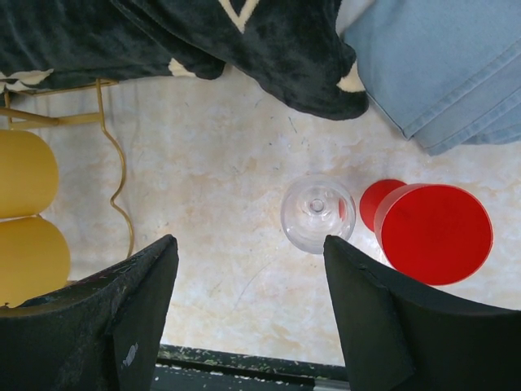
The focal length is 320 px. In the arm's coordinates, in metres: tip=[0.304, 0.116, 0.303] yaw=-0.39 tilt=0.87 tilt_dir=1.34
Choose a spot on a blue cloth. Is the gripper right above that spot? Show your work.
Blue cloth: at (440, 60)
Spot straight below the gripper: (279, 220)
Error right in the image ~ 0.166 m
Error up in the image ~ 0.172 m
Image right, in the arm's axes = (cos(yaw), sin(yaw)) = (cos(-0.39), sin(-0.39)) = (0.925, -0.380)
Image up, in the arm's axes = (-sin(yaw), cos(yaw)) = (0.380, 0.925)
Move = error right * image right + error up * image up = 0.166 * (0.925, -0.380) + 0.172 * (0.380, 0.925) = (0.219, 0.096) m
Target = tip + move = (0.304, 0.116) + (0.219, 0.096) = (0.523, 0.212) m
Distance to move = sqrt(0.219**2 + 0.096**2) = 0.239 m
Lined up (within 0.02 m)? 0.239 >= 0.02, so no
